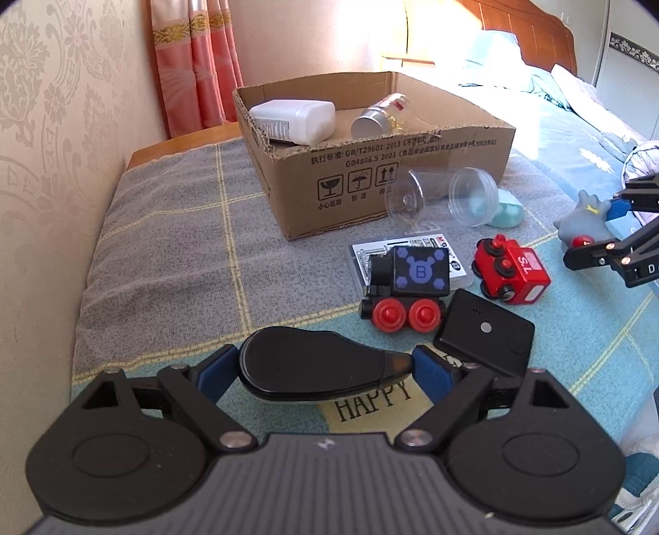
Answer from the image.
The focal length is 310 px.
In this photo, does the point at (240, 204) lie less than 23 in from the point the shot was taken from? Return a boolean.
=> True
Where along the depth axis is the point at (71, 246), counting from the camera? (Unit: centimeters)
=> 20.5
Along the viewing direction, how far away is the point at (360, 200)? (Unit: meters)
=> 0.238
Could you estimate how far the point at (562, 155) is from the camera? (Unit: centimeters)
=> 63.3
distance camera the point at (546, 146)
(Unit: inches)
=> 26.0
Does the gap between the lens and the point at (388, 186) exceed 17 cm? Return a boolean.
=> True
